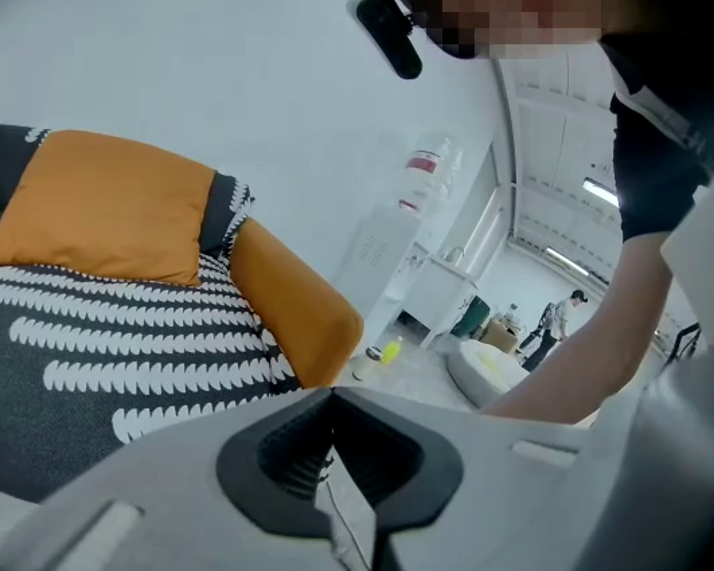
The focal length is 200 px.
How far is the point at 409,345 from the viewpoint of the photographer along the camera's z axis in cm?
194.8

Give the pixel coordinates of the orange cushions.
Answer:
(105, 203)

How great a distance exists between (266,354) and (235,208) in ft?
1.745

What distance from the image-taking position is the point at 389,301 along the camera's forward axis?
114.2 cm

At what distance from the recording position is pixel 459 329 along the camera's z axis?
308.0cm

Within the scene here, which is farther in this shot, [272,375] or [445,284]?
[445,284]

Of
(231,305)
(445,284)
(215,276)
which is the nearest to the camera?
(231,305)

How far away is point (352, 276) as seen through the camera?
1190 millimetres

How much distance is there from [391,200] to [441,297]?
1.197 meters

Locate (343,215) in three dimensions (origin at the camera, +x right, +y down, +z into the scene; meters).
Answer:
(-0.067, -0.371, 1.040)

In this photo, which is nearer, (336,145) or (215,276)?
(215,276)

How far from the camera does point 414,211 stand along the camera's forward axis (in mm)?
1034

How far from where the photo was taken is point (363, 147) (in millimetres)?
903

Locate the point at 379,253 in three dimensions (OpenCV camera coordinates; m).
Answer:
(0.124, -0.174, 1.090)

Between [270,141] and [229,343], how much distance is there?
0.745m

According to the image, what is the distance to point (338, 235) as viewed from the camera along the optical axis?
1.086 metres

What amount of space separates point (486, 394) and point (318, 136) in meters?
2.029

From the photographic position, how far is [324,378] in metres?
0.352
